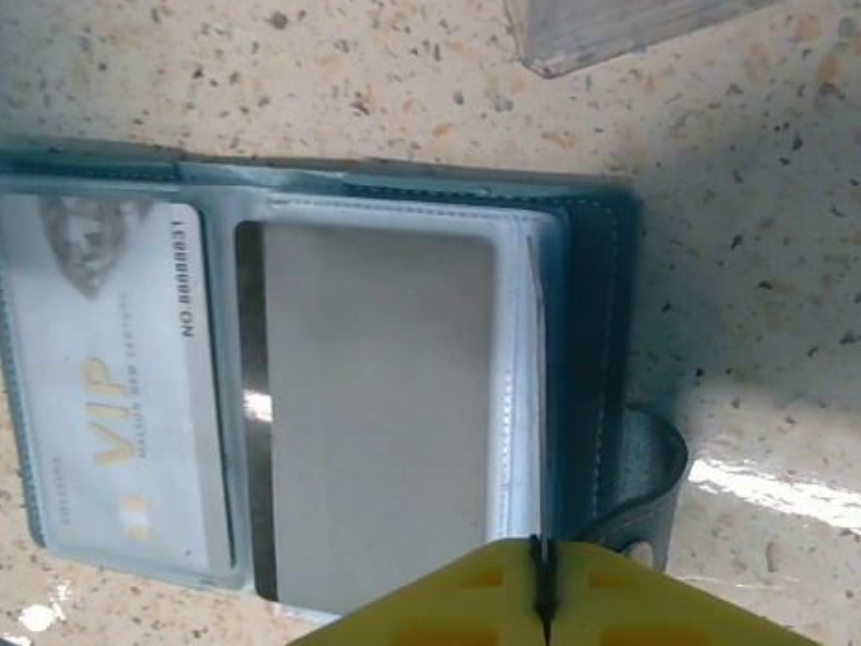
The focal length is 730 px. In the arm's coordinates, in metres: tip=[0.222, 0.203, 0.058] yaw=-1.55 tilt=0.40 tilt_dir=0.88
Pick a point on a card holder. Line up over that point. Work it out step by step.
Card holder: at (592, 322)
Where the gripper would land: (622, 448)
Offset right in the picture ≈ -0.005 m
Offset up in the picture ≈ 0.024 m
Picture right, in the arm's axes = (cos(yaw), sin(yaw)) = (cos(-1.55), sin(-1.55)) = (0.021, -1.000)
Picture up, in the arm's axes = (-sin(yaw), cos(yaw)) = (1.000, 0.021)
Move = offset right * picture right + offset up * picture up = -0.005 * (0.021, -1.000) + 0.024 * (1.000, 0.021) = (0.024, 0.006) m
Target = tip + move = (0.222, 0.203) + (0.024, 0.006) = (0.246, 0.209) m
Length of the move = sqrt(0.024^2 + 0.006^2) = 0.025 m
Lined up to begin with (within 0.02 m)? 0.025 >= 0.02, so no
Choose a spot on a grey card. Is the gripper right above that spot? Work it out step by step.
Grey card: at (379, 400)
Where the gripper would land: (622, 448)
Offset right in the picture ≈ -0.048 m
Offset up in the picture ≈ 0.007 m
Picture right, in the arm's axes = (cos(yaw), sin(yaw)) = (cos(-1.55), sin(-1.55)) = (0.021, -1.000)
Picture up, in the arm's axes = (-sin(yaw), cos(yaw)) = (1.000, 0.021)
Move = offset right * picture right + offset up * picture up = -0.048 * (0.021, -1.000) + 0.007 * (1.000, 0.021) = (0.006, 0.048) m
Target = tip + move = (0.222, 0.203) + (0.006, 0.048) = (0.228, 0.251) m
Length of the move = sqrt(0.006^2 + 0.048^2) = 0.048 m
Lined up (within 0.02 m)? 0.048 >= 0.02, so no
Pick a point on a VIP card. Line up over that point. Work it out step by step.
VIP card: at (110, 379)
Where the gripper would land: (622, 448)
Offset right in the picture ≈ -0.116 m
Offset up in the picture ≈ 0.006 m
Picture right, in the arm's axes = (cos(yaw), sin(yaw)) = (cos(-1.55), sin(-1.55)) = (0.021, -1.000)
Picture up, in the arm's axes = (-sin(yaw), cos(yaw)) = (1.000, 0.021)
Move = offset right * picture right + offset up * picture up = -0.116 * (0.021, -1.000) + 0.006 * (1.000, 0.021) = (0.004, 0.116) m
Target = tip + move = (0.222, 0.203) + (0.004, 0.116) = (0.226, 0.319) m
Length of the move = sqrt(0.004^2 + 0.116^2) = 0.116 m
Lined up to begin with (within 0.02 m)? 0.116 >= 0.02, so no
